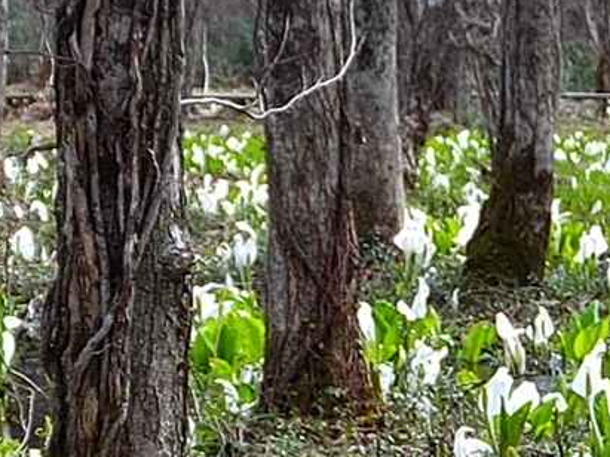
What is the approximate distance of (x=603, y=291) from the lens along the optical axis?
28.1ft

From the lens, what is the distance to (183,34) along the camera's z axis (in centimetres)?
331

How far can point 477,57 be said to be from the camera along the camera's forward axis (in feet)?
56.9

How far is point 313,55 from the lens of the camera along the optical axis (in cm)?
573

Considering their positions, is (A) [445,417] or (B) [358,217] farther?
(B) [358,217]

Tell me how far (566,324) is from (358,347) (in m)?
2.38

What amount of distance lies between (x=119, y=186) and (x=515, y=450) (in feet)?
7.10

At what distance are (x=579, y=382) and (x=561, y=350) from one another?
6.40 ft

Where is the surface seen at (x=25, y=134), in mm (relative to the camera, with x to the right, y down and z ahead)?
(-2518, -850, 17286)

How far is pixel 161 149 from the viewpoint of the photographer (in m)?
3.28

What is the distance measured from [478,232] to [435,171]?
209 inches

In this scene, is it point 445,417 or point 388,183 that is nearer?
point 445,417

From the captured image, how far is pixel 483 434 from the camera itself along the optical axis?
5611 mm

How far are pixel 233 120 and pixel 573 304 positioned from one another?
42.3 feet

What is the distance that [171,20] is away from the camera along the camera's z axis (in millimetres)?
3263

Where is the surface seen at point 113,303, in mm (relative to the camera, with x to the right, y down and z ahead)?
(-324, 127, 3242)

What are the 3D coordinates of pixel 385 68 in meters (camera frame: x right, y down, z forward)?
(0.36, -0.72, 8.75)

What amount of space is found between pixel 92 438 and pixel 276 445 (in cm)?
201

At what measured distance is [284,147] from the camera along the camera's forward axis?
5.56 m

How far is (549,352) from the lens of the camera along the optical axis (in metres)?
7.10

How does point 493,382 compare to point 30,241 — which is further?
point 30,241
